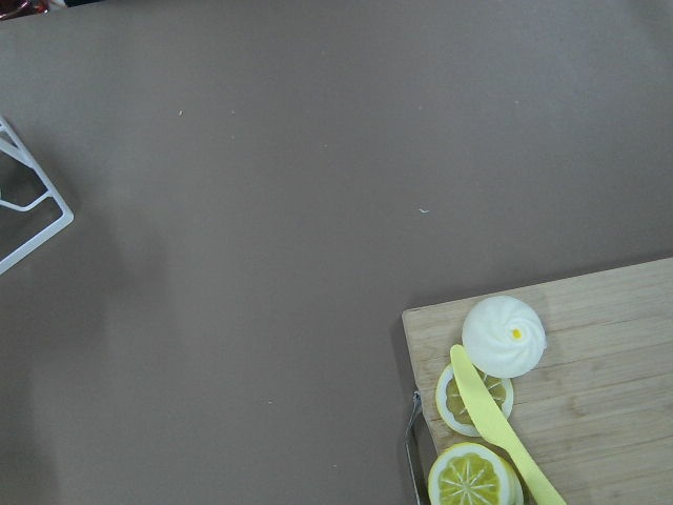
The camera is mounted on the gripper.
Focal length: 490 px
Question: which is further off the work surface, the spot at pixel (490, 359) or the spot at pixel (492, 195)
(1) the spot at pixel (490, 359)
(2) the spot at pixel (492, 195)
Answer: (1) the spot at pixel (490, 359)

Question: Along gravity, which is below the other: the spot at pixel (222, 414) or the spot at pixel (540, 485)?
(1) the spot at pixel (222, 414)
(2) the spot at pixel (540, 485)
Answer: (1) the spot at pixel (222, 414)

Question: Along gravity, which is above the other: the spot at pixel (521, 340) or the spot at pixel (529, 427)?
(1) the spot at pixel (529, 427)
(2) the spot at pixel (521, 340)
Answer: (2) the spot at pixel (521, 340)

